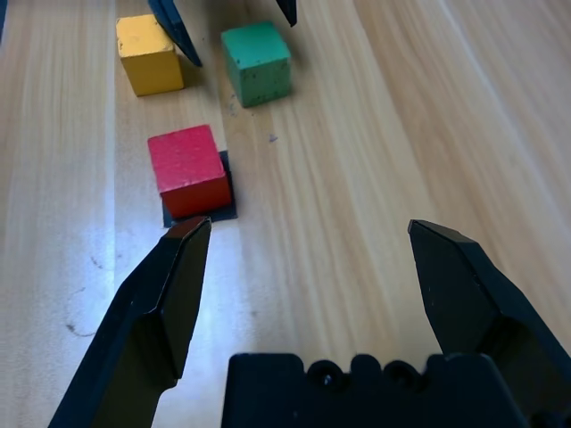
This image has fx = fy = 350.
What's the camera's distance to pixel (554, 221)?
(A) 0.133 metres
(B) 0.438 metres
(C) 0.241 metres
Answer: (C)
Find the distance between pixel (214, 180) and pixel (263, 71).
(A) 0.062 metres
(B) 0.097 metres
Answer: (B)
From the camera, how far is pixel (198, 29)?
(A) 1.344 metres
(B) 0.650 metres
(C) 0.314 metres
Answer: (C)
